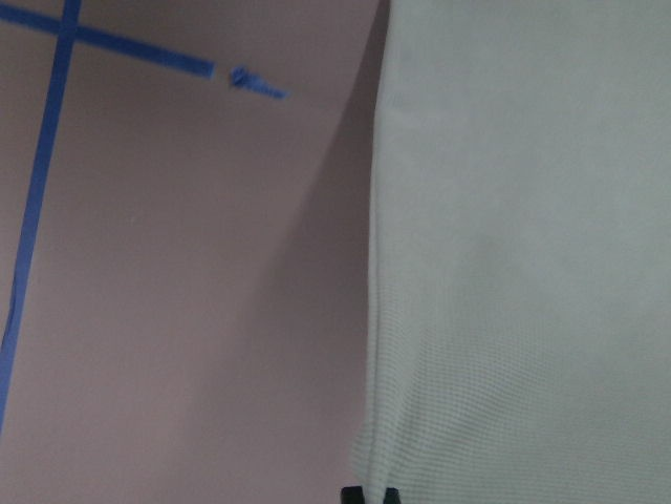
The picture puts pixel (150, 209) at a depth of 31.2 cm.
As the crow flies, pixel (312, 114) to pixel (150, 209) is 12.0 cm.
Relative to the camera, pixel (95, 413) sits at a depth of 32.5 cm.
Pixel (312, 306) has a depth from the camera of 33.0 cm.
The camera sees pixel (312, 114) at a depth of 31.1 cm.
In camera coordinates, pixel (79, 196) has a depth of 30.6 cm.
